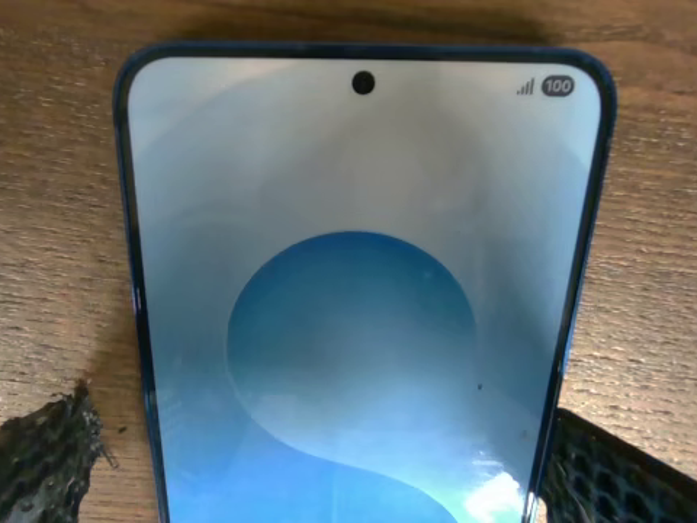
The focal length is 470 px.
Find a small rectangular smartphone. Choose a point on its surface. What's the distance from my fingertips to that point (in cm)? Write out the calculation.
Where the fingertips would meet: pixel (316, 429), depth ≈ 9.5 cm
Small rectangular smartphone: pixel (360, 180), depth ≈ 7.4 cm
Forward = object depth - fingertip depth = 7.4 - 9.5 = -2.1 cm
Right of the fingertips ≈ 0.7 cm
Down from the fingertips ≈ -4.6 cm
Straight-line distance = √(forward² + right² + down²) = √((-2.1)² + 0.7² + (-4.6)²) = 5.1 cm
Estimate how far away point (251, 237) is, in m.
0.077
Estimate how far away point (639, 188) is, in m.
0.085
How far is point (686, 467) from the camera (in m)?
0.103
